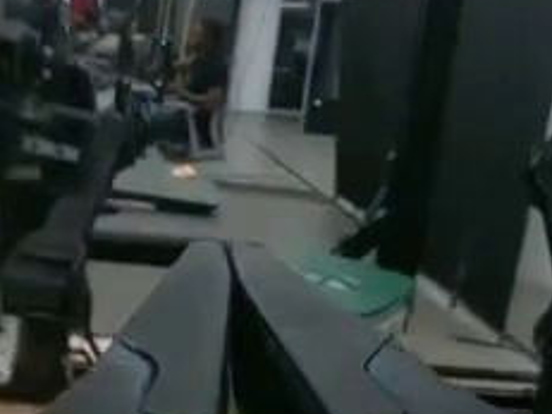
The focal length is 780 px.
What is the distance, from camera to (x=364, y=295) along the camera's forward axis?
741mm

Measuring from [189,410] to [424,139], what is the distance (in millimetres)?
787

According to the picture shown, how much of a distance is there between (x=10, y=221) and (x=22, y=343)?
0.127 metres

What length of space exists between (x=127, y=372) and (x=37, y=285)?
2.334 feet

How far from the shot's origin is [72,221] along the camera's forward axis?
768 mm

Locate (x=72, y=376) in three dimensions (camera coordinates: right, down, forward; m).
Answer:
(-0.214, 0.178, 0.806)

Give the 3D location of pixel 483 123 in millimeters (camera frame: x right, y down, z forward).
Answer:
(662, -277, 2626)

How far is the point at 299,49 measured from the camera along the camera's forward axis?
4.799 m

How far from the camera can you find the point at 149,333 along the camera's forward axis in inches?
3.01

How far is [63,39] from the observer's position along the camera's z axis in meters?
0.637

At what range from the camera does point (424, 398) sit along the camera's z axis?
67 mm

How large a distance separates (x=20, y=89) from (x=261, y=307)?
527 millimetres

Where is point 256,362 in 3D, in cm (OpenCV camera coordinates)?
(-0.2, 1.7, 8.8)

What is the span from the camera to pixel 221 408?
6.5cm

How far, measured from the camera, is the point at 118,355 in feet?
0.235

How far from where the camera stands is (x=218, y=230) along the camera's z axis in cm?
154.1
